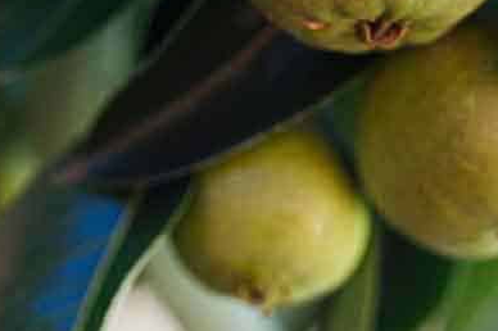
Question: How much distance separates the camera from the glossy leaf seen at (207, 93)?
Answer: Roughly 20.1 inches

Question: is the camera less than 29 inches away from the surface at (288, 191)
Write 1 for yes and 0 for no.
Answer: 1

Question: Not the pixel distance, the real one: how far is the glossy leaf seen at (207, 93) from the surface at (276, 48)?
Answer: Roughly 0.7 inches

Question: What depth would a depth sensor at the camera report for the surface at (276, 48)?
Answer: Roughly 20.2 inches

Question: i need the depth for the surface at (431, 96)
Answer: Roughly 19.1 inches

Question: Can you tell how far the surface at (413, 1) is from the camera?
Answer: Roughly 17.8 inches

